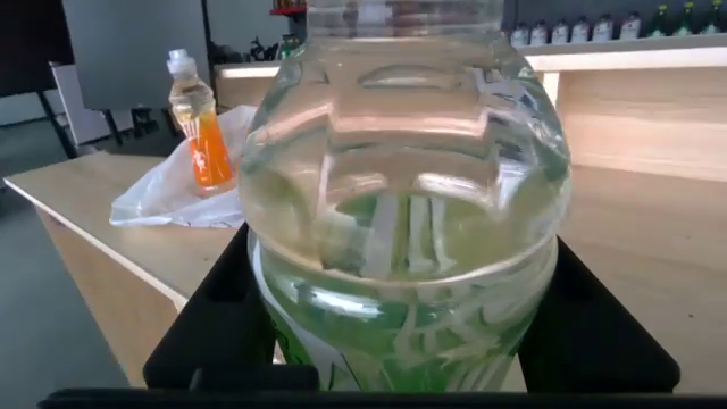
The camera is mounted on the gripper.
the surface at [124, 167] observed depth = 0.91 m
d(the surface at [600, 163], the surface at [132, 101]) = 1.14 m
the surface at [674, 318] camera distance = 0.29 m
